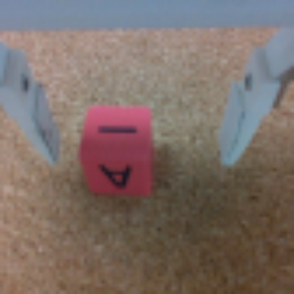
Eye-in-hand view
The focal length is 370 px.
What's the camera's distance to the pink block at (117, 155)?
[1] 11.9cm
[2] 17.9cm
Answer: 2
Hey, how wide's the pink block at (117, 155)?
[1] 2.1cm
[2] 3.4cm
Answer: 2
